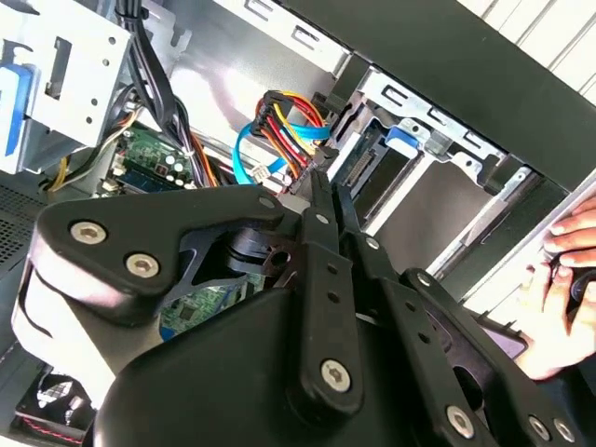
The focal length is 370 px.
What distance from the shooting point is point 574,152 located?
17.3 cm

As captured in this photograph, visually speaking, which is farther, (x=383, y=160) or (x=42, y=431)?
(x=42, y=431)

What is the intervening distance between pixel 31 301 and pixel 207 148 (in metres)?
0.291

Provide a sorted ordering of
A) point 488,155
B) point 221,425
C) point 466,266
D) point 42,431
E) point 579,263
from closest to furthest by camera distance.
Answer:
point 221,425
point 488,155
point 466,266
point 42,431
point 579,263

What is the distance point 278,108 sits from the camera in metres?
0.183

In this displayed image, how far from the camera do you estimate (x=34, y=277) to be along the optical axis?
0.223 feet

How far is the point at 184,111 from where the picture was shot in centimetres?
26.9

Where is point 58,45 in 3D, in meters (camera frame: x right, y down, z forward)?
(-0.106, -0.078, 0.162)

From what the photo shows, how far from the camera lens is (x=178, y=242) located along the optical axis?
81mm

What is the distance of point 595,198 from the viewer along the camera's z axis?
0.367 metres

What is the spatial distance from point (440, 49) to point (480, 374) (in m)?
0.125

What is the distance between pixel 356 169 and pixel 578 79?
0.265 metres

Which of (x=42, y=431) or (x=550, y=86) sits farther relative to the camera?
(x=42, y=431)

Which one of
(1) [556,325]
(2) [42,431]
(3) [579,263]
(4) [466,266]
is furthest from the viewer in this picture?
(1) [556,325]

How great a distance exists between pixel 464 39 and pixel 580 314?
358 millimetres

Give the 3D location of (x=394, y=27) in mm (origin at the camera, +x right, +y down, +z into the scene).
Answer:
(39, -79, 148)

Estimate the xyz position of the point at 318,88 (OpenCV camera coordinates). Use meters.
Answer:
(0.019, -0.117, 0.324)

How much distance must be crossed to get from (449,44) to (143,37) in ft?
0.491

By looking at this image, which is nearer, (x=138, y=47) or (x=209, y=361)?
(x=209, y=361)

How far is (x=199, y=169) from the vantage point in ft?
0.949

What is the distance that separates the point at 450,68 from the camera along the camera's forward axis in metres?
0.155

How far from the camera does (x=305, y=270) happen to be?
0.291ft

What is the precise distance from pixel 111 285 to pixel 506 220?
18.9cm
